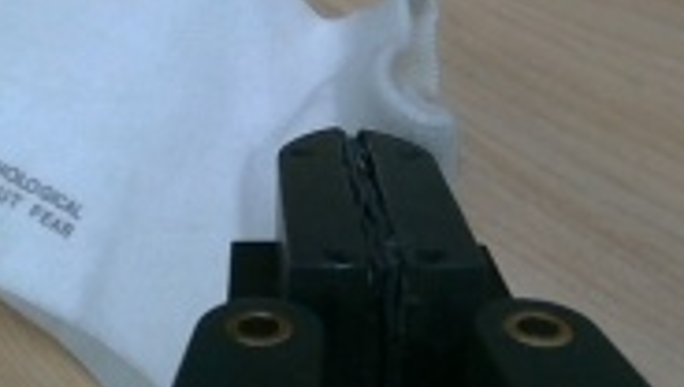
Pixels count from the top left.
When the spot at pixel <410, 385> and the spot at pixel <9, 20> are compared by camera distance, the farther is the spot at pixel <9, 20>.
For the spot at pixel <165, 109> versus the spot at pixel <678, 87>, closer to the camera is the spot at pixel <165, 109>.
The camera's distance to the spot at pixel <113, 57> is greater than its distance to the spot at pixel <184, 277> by 23 millimeters.
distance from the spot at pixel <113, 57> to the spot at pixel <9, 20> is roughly 25 millimeters
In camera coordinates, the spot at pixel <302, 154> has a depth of 100 millimeters.
